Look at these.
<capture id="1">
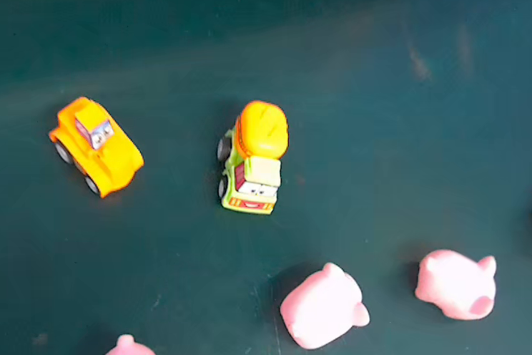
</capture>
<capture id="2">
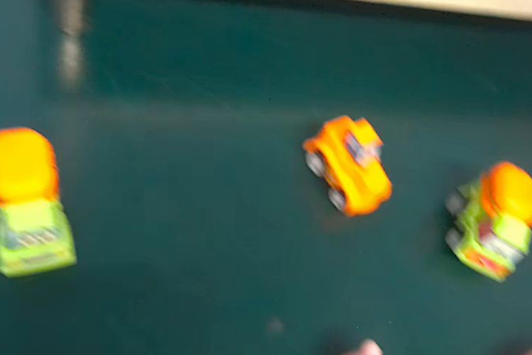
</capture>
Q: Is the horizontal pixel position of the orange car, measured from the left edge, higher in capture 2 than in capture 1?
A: Yes.
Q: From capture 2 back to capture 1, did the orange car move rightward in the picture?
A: No.
